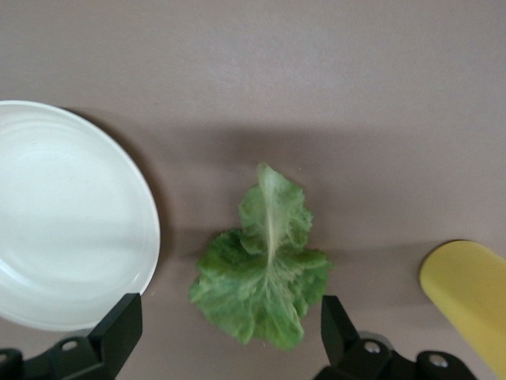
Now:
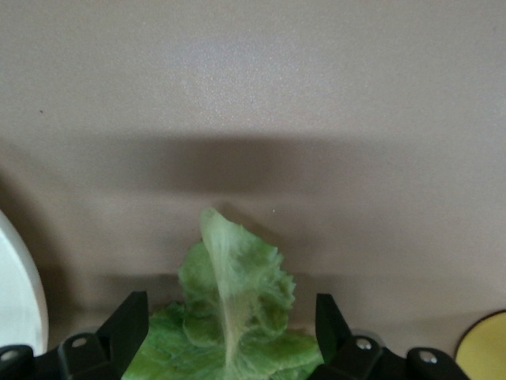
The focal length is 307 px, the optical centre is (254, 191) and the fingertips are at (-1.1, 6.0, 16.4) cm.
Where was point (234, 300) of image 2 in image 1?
[275, 221]
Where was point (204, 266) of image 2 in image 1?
[255, 202]
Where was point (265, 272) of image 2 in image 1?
[294, 206]
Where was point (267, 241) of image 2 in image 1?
[296, 185]
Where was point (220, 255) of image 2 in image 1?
[269, 191]
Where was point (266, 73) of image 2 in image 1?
[297, 79]
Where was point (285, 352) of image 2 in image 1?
[305, 259]
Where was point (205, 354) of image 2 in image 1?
[253, 260]
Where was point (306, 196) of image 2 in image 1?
[321, 159]
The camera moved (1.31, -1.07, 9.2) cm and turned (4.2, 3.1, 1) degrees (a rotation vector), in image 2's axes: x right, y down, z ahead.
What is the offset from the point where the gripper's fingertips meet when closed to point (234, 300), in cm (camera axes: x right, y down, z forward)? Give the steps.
In image 1: (275, 221)
Lens distortion: small
With the camera's turn undone = (275, 221) rotated by (-4.2, -3.1, -1) degrees = (259, 244)
Disparity in y = 244 - 300 = -56 px
Pixels from centre = 244 - 191 = 53 px
Depth = (focal length * move down - pixels from centre * move ahead) / disparity = (307 * (-1.07) - 53 * 9.2) / (-56) = (-328.49 - 487.6) / (-56) = -816.09 / (-56) = 14.6 cm
Right of the camera = (x - centre x) * depth / focal length = (234 - 254) * 14.6 / 307 = -1.0 cm
Down from the camera = (y - centre y) * depth / focal length = (300 - 191) * 14.6 / 307 = 5.2 cm
From the fingertips = (right, down, depth) - fingertips = (-1.0, 5.2, 14.6) - (-1.1, 6.0, 16.4) = (0.1, -0.8, -1.8) cm
Would closing now pinch that exact spot? yes
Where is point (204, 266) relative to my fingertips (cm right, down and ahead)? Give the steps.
In image 1: (255, 202)
Lens distortion: small
With the camera's turn undone = (255, 202) rotated by (-4.2, -3.1, -1) degrees = (239, 225)
Disparity in y = 225 - 266 = -41 px
Pixels from centre = 225 - 191 = 34 px
Depth = (focal length * move down - pixels from centre * move ahead) / disparity = (307 * (-1.07) - 34 * 9.2) / (-41) = (-328.49 - 312.8) / (-41) = -641.29 / (-41) = 15.6 cm
Right of the camera = (x - centre x) * depth / focal length = (204 - 254) * 15.6 / 307 = -2.5 cm
Down from the camera = (y - centre y) * depth / focal length = (266 - 191) * 15.6 / 307 = 3.8 cm
From the fingertips = (right, down, depth) - fingertips = (-2.5, 3.8, 15.6) - (-1.1, 6.0, 16.4) = (-1.4, -2.2, -0.8) cm
Would closing now pinch that exact spot? no
